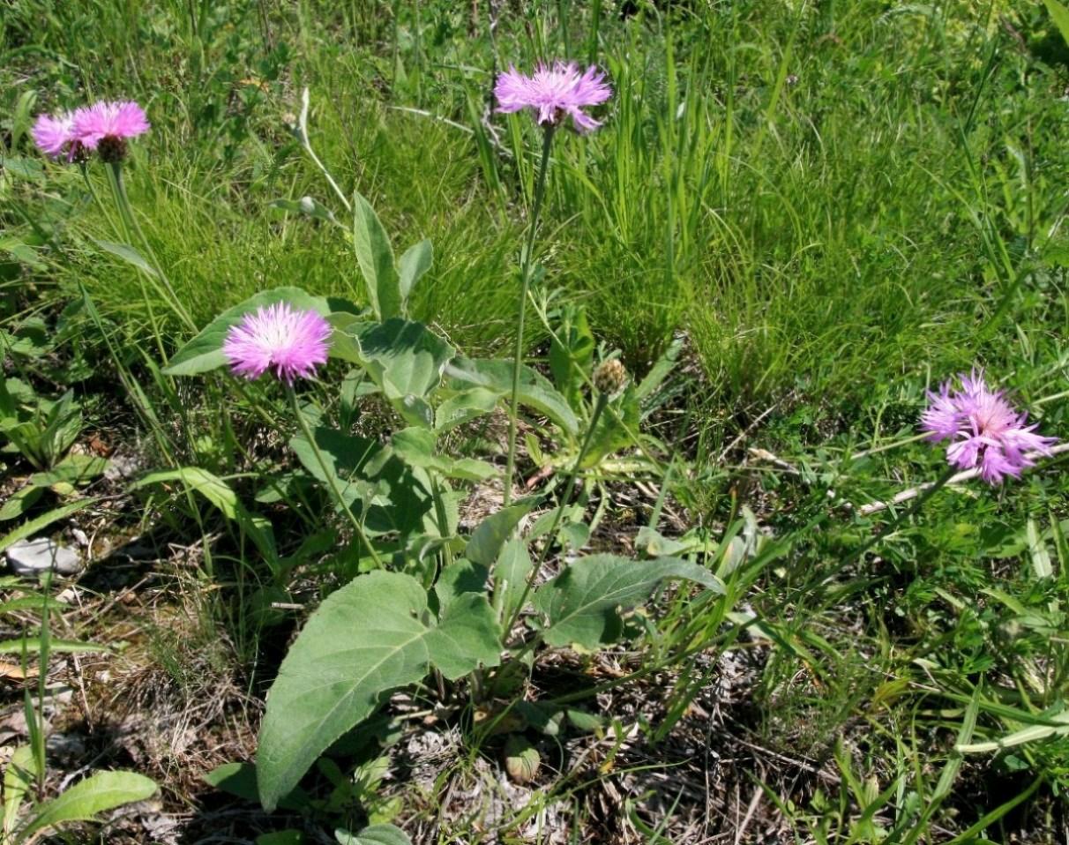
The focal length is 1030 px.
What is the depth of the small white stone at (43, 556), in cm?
56.3
